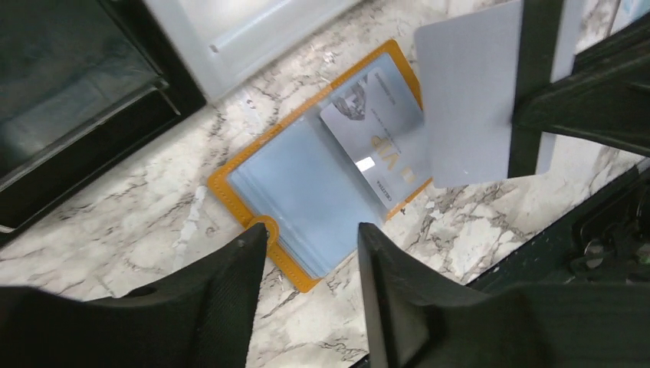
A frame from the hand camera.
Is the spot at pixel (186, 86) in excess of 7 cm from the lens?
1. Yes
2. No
1
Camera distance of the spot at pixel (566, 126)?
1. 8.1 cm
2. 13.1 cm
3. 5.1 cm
2
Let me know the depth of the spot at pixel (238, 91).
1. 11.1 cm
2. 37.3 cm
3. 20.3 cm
3
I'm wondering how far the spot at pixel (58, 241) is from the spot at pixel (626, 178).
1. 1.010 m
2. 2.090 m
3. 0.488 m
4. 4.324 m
3
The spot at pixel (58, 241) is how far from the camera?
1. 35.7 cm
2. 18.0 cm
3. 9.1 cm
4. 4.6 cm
2
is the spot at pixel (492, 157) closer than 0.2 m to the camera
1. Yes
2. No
1
